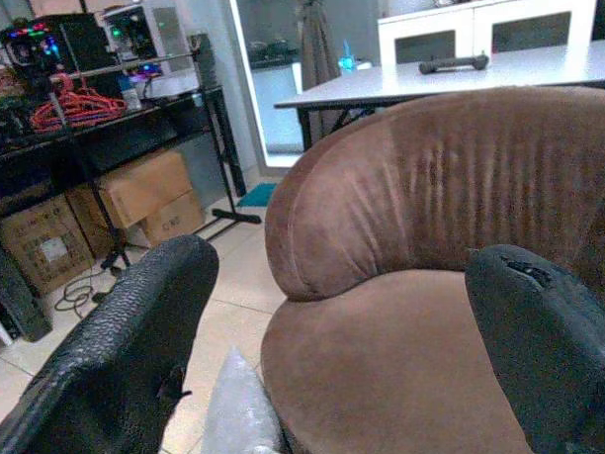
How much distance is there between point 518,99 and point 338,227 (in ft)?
1.402

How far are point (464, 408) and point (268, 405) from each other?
0.313 m

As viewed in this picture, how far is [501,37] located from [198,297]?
5.087ft

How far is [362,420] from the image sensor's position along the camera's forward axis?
0.562m

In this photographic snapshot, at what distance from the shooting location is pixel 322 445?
56.8 centimetres

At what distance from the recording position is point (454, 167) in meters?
0.804

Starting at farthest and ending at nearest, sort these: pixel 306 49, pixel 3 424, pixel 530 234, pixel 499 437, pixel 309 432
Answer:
pixel 306 49 → pixel 530 234 → pixel 309 432 → pixel 499 437 → pixel 3 424

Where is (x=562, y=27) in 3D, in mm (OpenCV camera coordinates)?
(806, -618, 1233)

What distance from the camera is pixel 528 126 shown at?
74.2 cm

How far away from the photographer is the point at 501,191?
2.500 ft

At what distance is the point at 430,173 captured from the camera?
2.700ft

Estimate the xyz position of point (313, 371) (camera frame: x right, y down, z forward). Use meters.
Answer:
(0.019, 0.236, 0.657)

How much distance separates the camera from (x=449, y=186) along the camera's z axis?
810 millimetres

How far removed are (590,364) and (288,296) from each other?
0.812 metres

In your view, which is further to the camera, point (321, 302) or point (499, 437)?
point (321, 302)

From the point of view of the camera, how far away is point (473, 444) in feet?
1.630

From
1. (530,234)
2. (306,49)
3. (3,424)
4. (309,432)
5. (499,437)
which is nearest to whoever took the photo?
(3,424)

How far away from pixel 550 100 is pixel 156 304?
86.3 cm

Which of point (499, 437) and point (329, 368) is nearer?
point (499, 437)

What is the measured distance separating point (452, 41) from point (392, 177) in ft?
2.783

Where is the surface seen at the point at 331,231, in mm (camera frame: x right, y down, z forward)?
(59, 10, 817)

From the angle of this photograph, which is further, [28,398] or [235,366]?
[235,366]

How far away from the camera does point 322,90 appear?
125.5 centimetres
